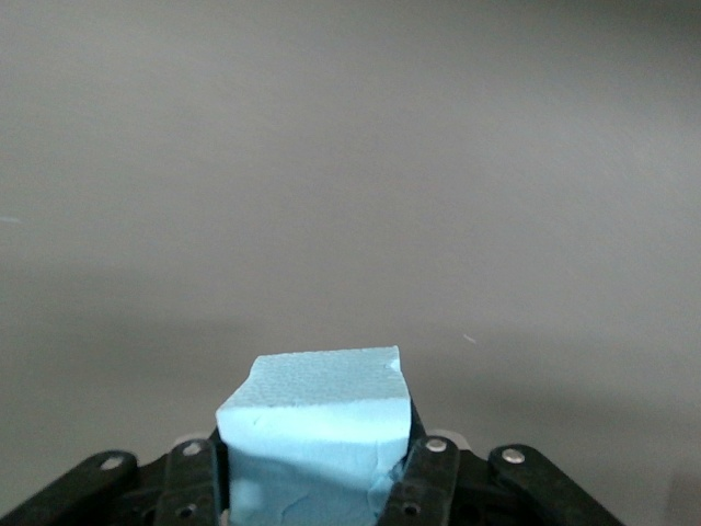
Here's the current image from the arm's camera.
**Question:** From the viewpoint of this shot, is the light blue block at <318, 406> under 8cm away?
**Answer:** no

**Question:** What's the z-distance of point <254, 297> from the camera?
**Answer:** about 38.8cm

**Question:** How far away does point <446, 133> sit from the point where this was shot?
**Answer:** about 37.0cm

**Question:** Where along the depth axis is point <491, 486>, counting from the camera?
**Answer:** about 10.6cm

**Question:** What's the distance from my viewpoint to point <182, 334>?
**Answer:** about 39.1cm

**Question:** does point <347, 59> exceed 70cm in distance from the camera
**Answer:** no

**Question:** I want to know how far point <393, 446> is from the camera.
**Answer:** about 11.5cm

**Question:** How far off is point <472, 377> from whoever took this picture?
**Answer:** about 40.1cm

